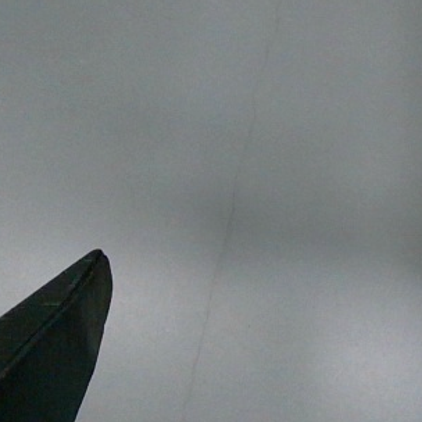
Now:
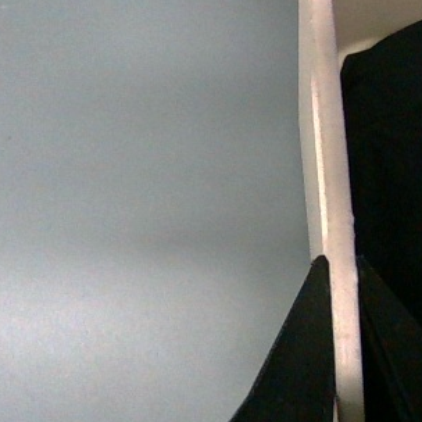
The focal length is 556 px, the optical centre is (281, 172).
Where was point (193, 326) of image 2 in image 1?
[412, 240]
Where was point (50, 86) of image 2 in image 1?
[343, 87]
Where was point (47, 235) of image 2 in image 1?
[333, 173]
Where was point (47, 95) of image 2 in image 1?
[341, 91]
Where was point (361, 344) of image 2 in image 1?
on the gripper
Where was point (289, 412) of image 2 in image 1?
on the gripper
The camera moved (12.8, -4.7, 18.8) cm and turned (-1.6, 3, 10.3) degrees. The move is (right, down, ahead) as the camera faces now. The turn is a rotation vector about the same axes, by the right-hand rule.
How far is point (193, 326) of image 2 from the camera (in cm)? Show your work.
Match in image 1: (412, 240)
Lens distortion: small
With the camera's turn undone = (412, 240) rotated by (1.6, -3, -10.3) degrees = (390, 202)
Shift in x = 390 - 193 = 197 px
Pixels from centre = 390 - 281 = 109 px
Depth = (focal length * move right - pixels from centre * move ahead) / shift = (556 * 12.8 - 109 * 18.8) / 197 = (7116.8 - 2049.2) / 197 = 5067.6 / 197 = 25.7 cm
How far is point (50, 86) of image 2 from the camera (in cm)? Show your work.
Match in image 1: (343, 87)
Lens distortion: small
With the camera's turn undone = (343, 87) rotated by (1.6, -3, -10.3) degrees = (296, 64)
Shift in x = 296 - 50 = 246 px
Pixels from centre = 296 - 281 = 15 px
Depth = (focal length * move right - pixels from centre * move ahead) / shift = (556 * 12.8 - 15 * 18.8) / 246 = (7116.8 - 282) / 246 = 6834.8 / 246 = 27.8 cm
